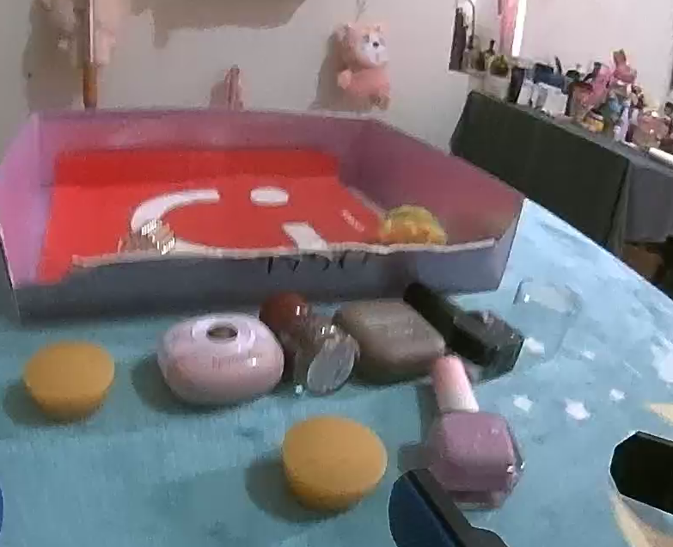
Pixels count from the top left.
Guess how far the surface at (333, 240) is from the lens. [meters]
0.379
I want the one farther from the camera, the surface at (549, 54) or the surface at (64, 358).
surface at (549, 54)
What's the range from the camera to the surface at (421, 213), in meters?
0.361
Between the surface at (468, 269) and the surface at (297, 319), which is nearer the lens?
surface at (297, 319)
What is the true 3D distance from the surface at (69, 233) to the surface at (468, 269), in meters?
0.263
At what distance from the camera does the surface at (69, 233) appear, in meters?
0.321
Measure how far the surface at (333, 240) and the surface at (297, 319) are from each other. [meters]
0.150
